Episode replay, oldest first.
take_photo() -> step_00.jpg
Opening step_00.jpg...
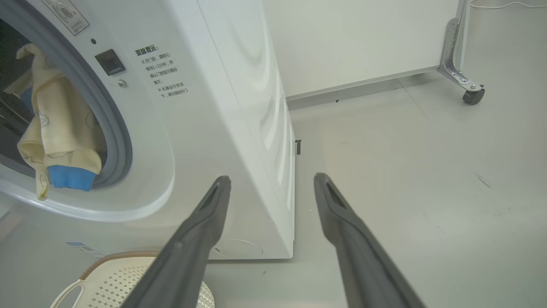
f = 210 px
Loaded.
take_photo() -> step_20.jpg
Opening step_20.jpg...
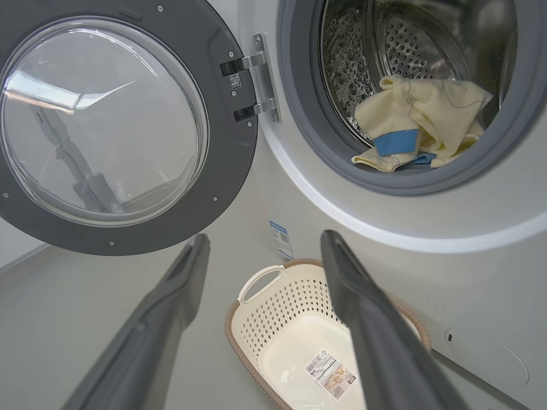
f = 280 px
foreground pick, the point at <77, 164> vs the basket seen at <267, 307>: The point at <77, 164>
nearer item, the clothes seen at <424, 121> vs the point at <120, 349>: The point at <120, 349>
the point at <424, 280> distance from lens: 40.5cm
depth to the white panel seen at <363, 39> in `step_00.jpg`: 72.6cm
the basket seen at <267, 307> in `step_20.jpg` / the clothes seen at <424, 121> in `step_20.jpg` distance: 42.0cm
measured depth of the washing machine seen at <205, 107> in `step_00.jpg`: 21.5cm
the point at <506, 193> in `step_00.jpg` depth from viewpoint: 47.4cm
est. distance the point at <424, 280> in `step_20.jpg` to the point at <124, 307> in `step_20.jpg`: 75.5cm
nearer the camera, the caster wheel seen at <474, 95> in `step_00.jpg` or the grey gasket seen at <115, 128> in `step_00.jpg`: The grey gasket
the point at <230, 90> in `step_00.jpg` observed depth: 24.8cm
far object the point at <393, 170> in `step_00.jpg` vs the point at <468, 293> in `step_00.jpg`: The point at <393, 170> in `step_00.jpg`
